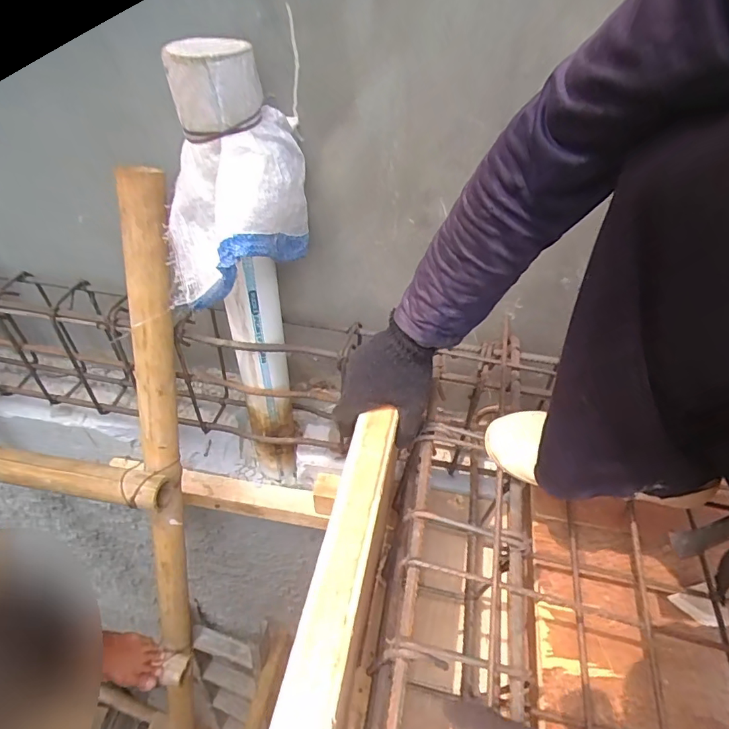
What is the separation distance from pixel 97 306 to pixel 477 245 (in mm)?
705

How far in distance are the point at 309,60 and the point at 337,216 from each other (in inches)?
8.34

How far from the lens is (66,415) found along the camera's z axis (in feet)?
3.090

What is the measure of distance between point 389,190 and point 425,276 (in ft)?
0.653

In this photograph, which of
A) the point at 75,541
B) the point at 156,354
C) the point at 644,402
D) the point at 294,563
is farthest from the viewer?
the point at 75,541

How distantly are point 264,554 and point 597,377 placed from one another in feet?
3.514

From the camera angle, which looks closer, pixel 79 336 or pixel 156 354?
pixel 156 354

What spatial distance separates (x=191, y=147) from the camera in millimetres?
506

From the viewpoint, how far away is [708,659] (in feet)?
1.645

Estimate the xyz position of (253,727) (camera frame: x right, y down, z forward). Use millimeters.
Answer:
(-392, 1277, 1659)

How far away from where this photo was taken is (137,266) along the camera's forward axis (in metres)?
0.608

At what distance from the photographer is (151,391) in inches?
27.48

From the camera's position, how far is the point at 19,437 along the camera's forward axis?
103.7 centimetres

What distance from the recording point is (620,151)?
301mm

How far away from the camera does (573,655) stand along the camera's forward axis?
499mm

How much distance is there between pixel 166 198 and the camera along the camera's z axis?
59.4 cm

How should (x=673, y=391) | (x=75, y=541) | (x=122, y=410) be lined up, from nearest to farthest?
(x=673, y=391) < (x=122, y=410) < (x=75, y=541)

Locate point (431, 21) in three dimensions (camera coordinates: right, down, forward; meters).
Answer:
(0.071, -0.361, 0.497)

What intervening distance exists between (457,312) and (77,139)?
2.054 ft

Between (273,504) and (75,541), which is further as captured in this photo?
(75,541)

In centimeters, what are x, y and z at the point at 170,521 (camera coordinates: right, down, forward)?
(-33.8, 27.3, 82.0)

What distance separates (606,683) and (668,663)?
0.078 meters
